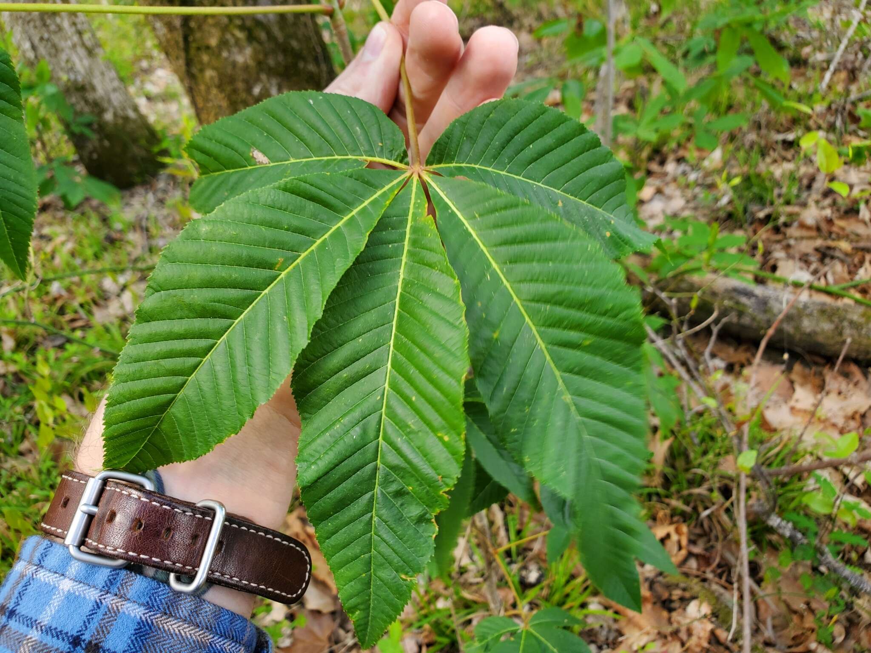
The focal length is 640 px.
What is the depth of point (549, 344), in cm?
14.9
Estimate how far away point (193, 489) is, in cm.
22.4
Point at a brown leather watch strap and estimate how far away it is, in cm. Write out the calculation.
Pixel: (181, 537)
Edge pixels: (53, 501), (309, 576)
Size in pixels = √((309 - 53)² + (576 - 501)²) = 267 px
Actual size ≈ 7.9 cm
Distance = focal length × actual size / size in pixels = 640 × 7.9 / 267 = 18.9 cm
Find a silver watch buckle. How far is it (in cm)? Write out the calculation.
Pixel: (89, 513)
Edge pixels: (78, 559), (117, 469)
Size in pixels = √((117 - 78)² + (559 - 469)²) = 98 px
Actual size ≈ 2.8 cm
Distance = focal length × actual size / size in pixels = 640 × 2.8 / 98 = 18.3 cm
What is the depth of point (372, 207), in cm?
16.0
